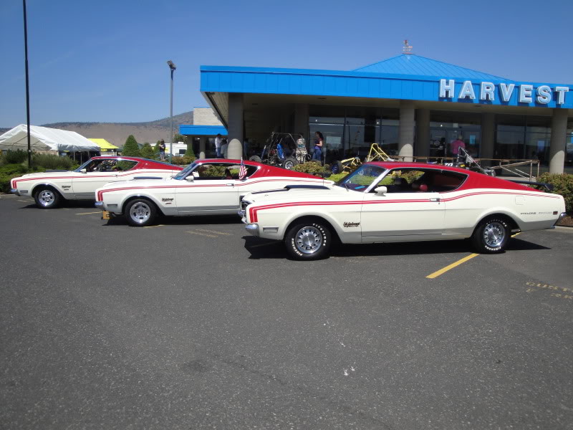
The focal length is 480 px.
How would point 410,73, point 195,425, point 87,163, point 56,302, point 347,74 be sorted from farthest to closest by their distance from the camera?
point 410,73 > point 347,74 > point 87,163 > point 56,302 > point 195,425

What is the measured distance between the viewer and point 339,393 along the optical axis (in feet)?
10.9

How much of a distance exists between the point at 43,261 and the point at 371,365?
17.7 feet

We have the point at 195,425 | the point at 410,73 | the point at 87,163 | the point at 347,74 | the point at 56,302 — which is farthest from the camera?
the point at 410,73

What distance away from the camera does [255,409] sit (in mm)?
3102

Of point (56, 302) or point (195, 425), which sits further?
point (56, 302)

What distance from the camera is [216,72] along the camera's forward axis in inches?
742

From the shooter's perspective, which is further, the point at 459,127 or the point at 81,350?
the point at 459,127

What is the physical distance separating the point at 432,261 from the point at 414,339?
3288 millimetres

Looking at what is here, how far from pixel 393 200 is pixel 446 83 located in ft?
48.4

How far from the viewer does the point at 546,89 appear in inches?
830

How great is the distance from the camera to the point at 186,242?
28.6 feet

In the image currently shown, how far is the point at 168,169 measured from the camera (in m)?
14.3

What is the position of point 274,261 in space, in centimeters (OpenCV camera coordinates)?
(-18, 70, 725)

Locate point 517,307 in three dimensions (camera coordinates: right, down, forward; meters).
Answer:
(2.53, 1.01, 5.27)

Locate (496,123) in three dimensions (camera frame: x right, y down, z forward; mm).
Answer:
(12119, -5283, 27766)

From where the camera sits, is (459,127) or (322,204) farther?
(459,127)

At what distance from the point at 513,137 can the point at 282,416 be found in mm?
28992

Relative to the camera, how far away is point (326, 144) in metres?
25.0

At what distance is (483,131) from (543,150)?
174 inches

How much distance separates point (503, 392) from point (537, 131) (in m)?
28.9

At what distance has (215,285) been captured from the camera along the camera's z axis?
19.4 ft

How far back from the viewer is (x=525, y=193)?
789 cm
